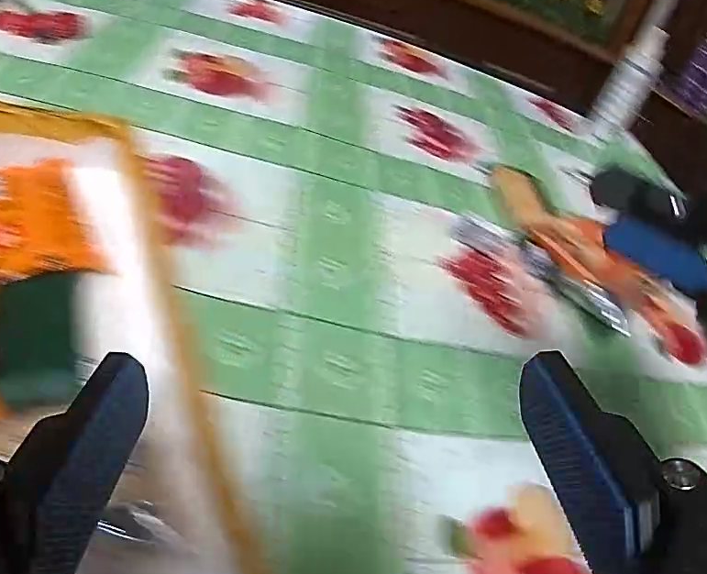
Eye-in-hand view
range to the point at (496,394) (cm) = 30.0
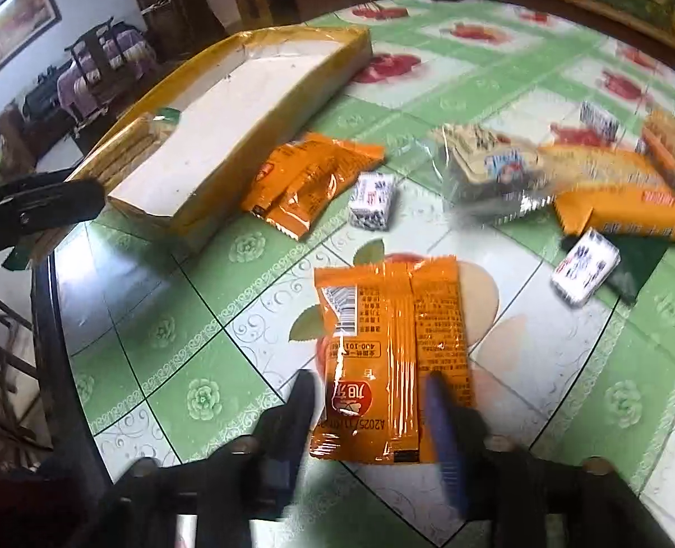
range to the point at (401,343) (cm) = 13.0
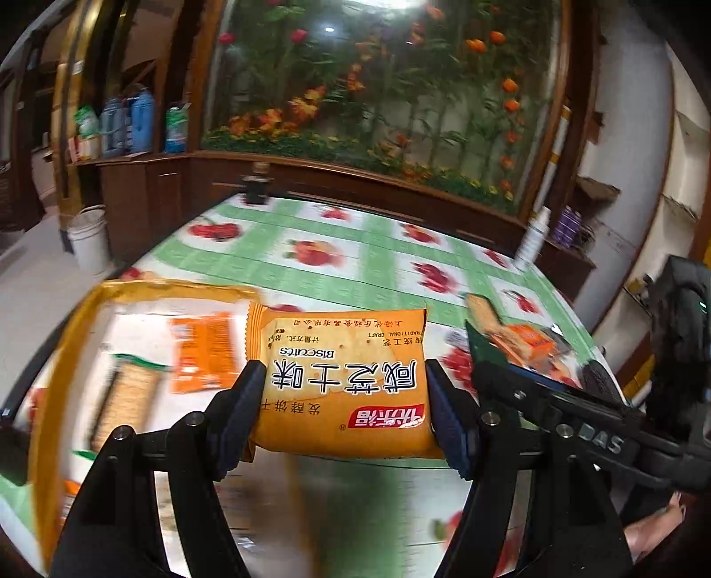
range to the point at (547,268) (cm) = 119.0
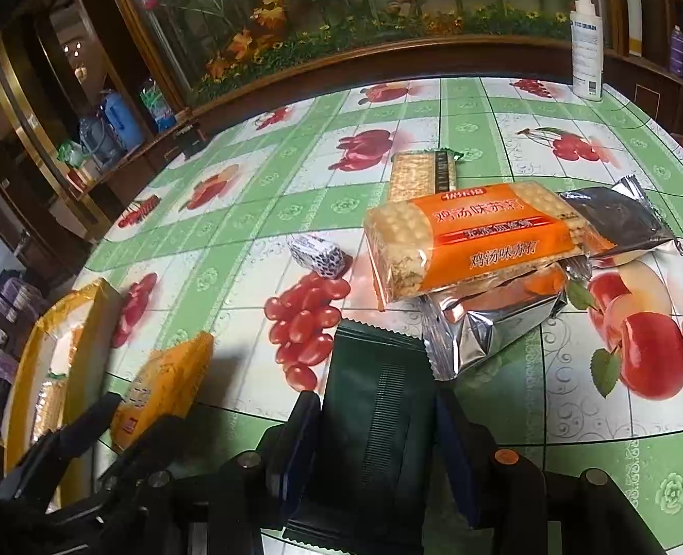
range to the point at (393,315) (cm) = 16.4
